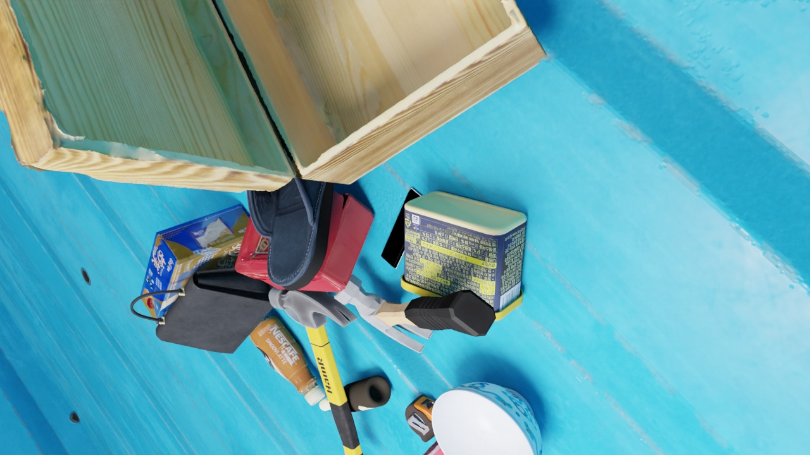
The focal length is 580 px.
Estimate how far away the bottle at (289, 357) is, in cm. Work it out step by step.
Endpoints: (261, 322), (327, 410)
Real size ≈ 19.1 cm
Size in the image = sqrt((327 - 261)^2 + (410 - 322)^2) = 110 px
Distance = focal length * real size / size in the image = 580 * 19.1 / 110 = 100.7 cm
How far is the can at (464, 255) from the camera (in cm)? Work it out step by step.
Endpoints: (496, 206), (496, 320)
Real size ≈ 12.8 cm
Size in the image = 320 - 206 = 114 px
Distance = focal length * real size / size in the image = 580 * 12.8 / 114 = 65.1 cm
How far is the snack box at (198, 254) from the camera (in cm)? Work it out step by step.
Endpoints: (142, 290), (248, 214)
Real size ≈ 22.2 cm
Size in the image = sqrt((248 - 142)^2 + (290 - 214)^2) = 130 px
Distance = focal length * real size / size in the image = 580 * 22.2 / 130 = 99.0 cm
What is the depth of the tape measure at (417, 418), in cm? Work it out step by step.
Endpoints: (422, 394), (422, 441)
Real size ≈ 6.6 cm
Size in the image = 441 - 394 = 47 px
Distance = focal length * real size / size in the image = 580 * 6.6 / 47 = 81.4 cm
